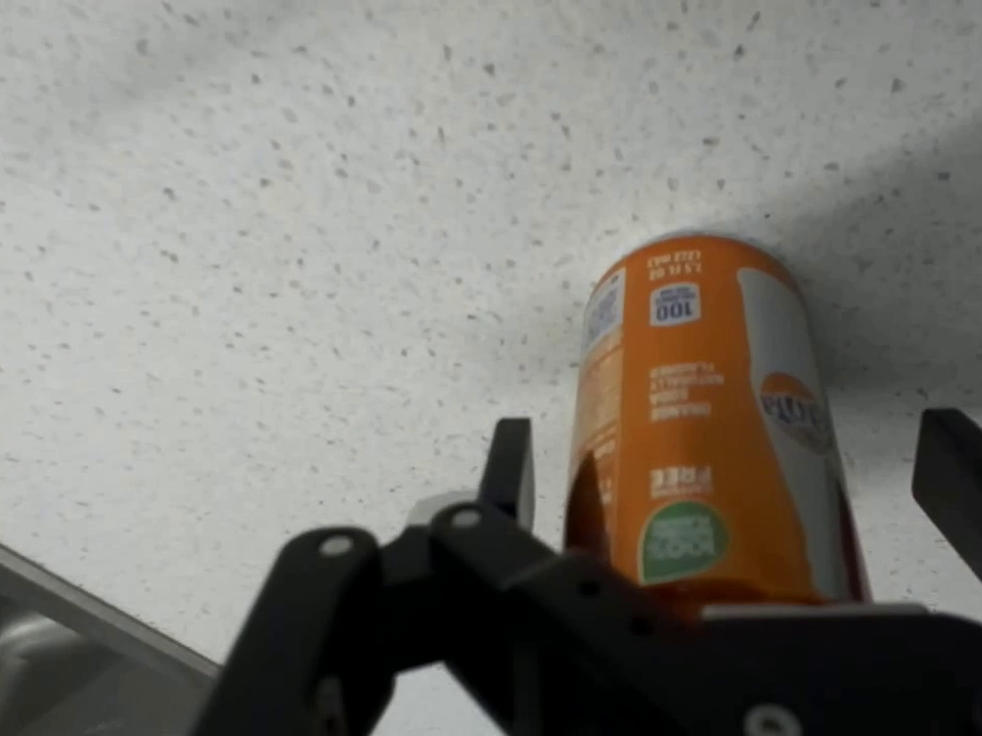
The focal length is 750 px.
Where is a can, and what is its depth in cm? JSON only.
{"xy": [708, 497], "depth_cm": 12.6}
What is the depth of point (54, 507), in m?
0.283
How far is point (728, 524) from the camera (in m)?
0.122
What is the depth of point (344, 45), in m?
0.155
